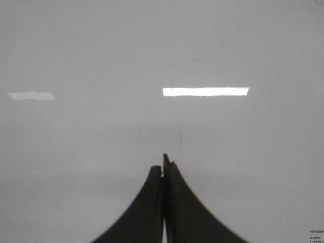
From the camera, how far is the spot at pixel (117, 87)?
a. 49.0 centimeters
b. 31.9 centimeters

b

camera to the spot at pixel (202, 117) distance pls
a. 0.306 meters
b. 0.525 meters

a

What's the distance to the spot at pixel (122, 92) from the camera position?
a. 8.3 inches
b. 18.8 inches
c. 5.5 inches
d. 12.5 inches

d

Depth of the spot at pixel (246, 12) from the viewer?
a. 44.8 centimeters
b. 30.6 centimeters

b

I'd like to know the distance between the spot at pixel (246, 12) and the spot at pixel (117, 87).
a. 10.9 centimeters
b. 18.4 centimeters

b

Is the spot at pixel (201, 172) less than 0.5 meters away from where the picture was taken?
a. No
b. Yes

b

